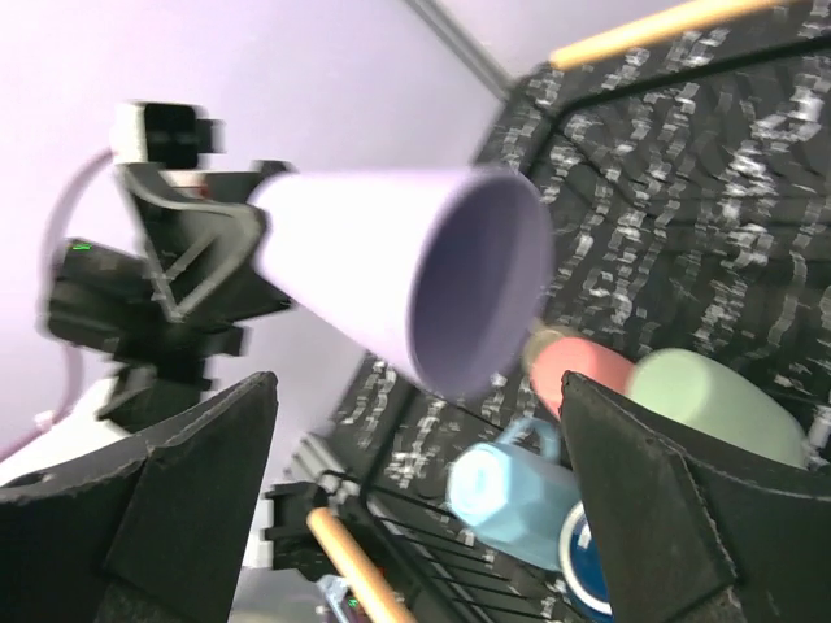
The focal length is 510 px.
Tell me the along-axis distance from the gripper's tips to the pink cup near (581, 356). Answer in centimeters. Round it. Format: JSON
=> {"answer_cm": 13}
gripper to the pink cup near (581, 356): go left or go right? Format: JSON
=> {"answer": "right"}
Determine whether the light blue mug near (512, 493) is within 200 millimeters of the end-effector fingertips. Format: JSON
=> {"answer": false}
